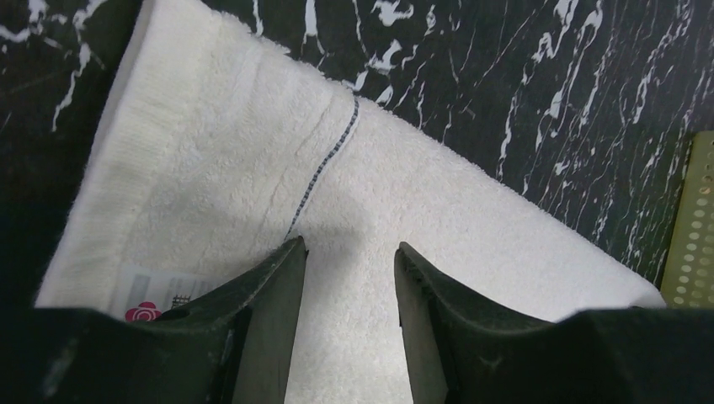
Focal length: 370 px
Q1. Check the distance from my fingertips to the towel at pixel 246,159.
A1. 53 mm.

